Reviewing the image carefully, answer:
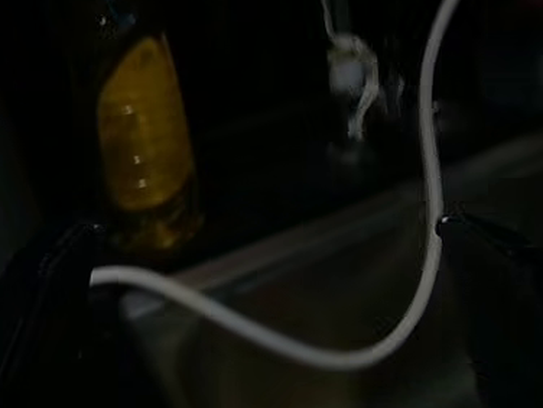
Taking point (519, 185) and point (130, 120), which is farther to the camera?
point (519, 185)

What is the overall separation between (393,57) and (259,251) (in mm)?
191

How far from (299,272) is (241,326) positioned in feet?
0.24

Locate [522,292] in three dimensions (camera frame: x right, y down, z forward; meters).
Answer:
(0.034, 0.012, 0.084)

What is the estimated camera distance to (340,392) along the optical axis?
0.52m

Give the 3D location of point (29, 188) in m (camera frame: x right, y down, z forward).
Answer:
(-0.163, -0.010, 0.382)

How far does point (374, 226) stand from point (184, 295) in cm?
17.9

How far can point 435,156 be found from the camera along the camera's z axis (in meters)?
0.52

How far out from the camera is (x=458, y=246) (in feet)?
0.34

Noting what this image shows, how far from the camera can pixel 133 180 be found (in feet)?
1.49

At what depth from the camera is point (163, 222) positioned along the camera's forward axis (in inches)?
18.44

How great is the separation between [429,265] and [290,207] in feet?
0.42

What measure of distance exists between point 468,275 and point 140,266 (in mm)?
379

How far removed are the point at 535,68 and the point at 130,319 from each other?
1.538ft

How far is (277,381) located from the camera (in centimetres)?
46.4

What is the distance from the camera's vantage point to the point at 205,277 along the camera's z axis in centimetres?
45.0

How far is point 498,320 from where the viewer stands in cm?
9.0

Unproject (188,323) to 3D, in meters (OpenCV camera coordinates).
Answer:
(-0.060, 0.085, 0.422)

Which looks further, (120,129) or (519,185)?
(519,185)

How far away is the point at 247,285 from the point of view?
1.506 feet

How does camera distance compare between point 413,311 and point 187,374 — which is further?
point 413,311
